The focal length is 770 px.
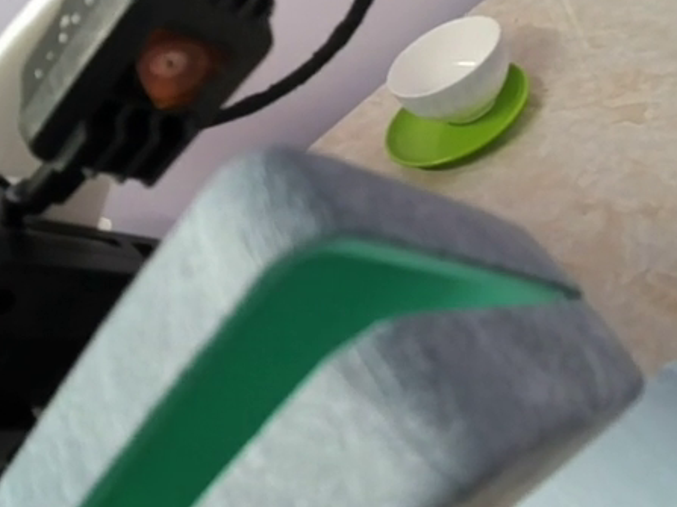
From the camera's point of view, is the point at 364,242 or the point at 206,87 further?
the point at 206,87

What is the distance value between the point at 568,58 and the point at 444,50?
12.2 centimetres

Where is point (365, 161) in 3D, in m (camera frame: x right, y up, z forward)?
(0.028, 0.095, 0.788)

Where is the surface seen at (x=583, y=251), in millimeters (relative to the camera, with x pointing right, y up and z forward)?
(177, 1, 543)

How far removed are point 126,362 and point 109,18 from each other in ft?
0.24

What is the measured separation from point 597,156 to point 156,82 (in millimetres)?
521

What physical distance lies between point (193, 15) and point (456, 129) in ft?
2.01

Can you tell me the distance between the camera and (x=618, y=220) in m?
0.55

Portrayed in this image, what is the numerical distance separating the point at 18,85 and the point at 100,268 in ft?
0.15

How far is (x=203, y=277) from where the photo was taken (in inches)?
3.04

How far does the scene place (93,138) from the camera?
14.8 centimetres

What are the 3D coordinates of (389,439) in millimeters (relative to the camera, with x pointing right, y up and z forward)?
(4, -15, 61)

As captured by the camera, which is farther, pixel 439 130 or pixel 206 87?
pixel 439 130

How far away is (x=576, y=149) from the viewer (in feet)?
2.05

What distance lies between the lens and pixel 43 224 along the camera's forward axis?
18.0 cm

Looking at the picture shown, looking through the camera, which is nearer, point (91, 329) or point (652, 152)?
point (91, 329)

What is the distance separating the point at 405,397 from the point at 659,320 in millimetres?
455

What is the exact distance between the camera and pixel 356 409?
62 millimetres

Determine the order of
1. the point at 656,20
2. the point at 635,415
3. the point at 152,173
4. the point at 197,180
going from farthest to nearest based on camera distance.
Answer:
the point at 197,180
the point at 656,20
the point at 635,415
the point at 152,173

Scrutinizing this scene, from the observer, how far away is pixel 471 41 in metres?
0.73

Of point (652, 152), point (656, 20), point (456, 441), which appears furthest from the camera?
point (656, 20)

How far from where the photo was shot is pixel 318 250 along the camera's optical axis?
3.04 inches

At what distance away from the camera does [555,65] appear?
0.72m
